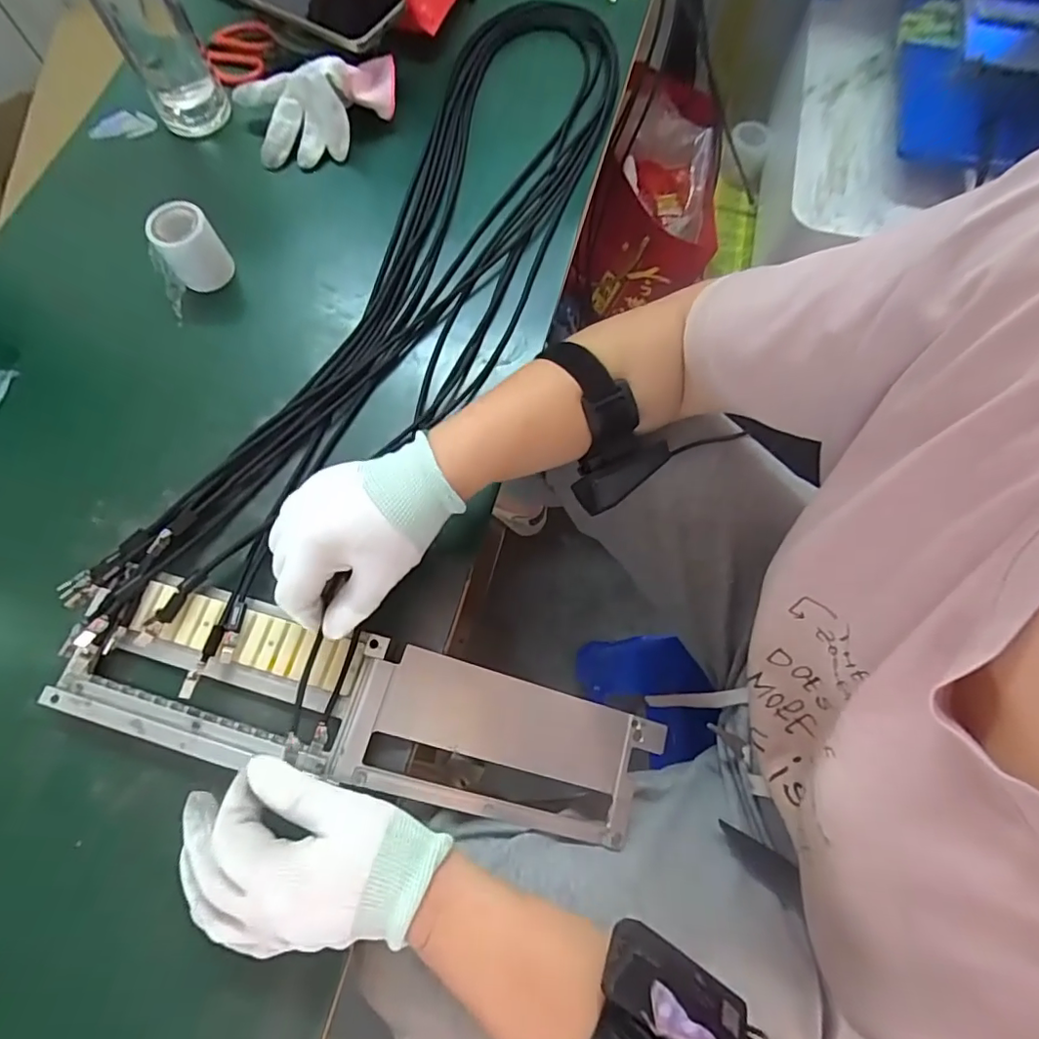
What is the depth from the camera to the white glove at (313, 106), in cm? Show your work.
Edges: (242, 108), (391, 55)
Actual span across the view ≈ 14.4 cm
Span in pixels = √((391 − 242)² + (108 − 55)²) = 158 px
Focal length ≈ 550 px
Distance = focal length × actual span / span in pixels = 550 × 14.4 / 158 = 50.1 cm
